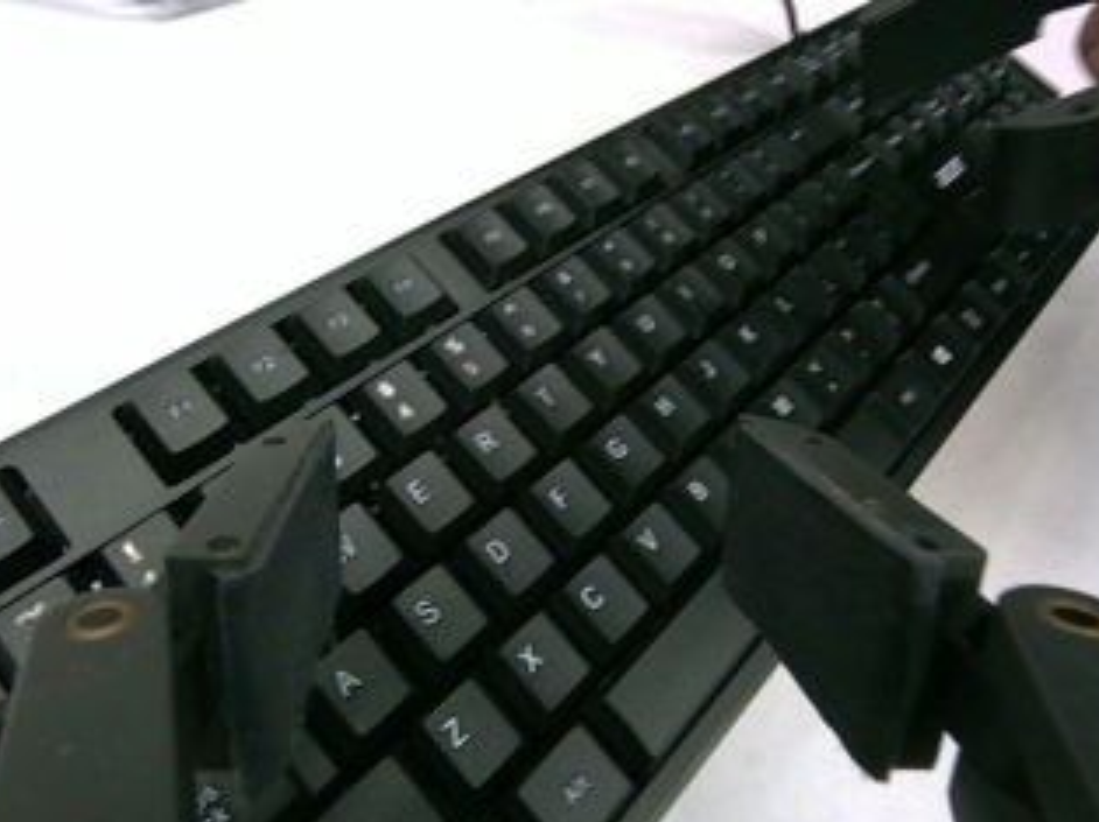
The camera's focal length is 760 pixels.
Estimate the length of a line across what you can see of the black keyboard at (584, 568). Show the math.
Real span: about 13.2 cm
Opposite edges: (410, 231), (689, 772)
Apparent span = sqrt((689 - 410)^2 + (772 - 231)^2) = 609 px
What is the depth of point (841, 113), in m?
0.26
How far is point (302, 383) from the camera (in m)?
0.15
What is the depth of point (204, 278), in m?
0.19
